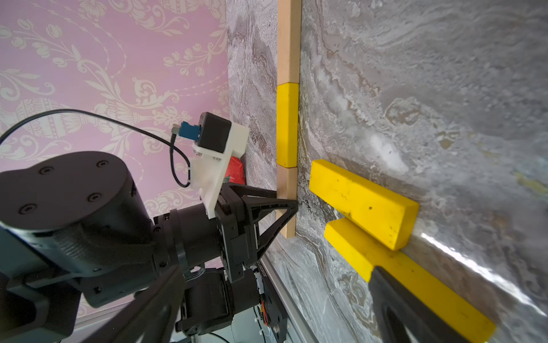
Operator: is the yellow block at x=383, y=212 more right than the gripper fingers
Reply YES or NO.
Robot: YES
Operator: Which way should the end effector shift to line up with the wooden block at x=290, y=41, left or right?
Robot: Right
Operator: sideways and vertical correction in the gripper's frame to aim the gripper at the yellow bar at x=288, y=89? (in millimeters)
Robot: Right by 14 millimeters, up by 65 millimeters
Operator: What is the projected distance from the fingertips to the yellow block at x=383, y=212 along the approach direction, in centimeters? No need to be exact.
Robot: 4 centimeters
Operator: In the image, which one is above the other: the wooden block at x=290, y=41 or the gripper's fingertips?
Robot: The wooden block at x=290, y=41
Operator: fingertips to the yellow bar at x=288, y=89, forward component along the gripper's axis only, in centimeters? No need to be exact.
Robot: 17 centimeters
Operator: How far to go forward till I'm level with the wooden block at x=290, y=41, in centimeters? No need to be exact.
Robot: 18 centimeters
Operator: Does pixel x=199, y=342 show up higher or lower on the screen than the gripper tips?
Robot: Lower
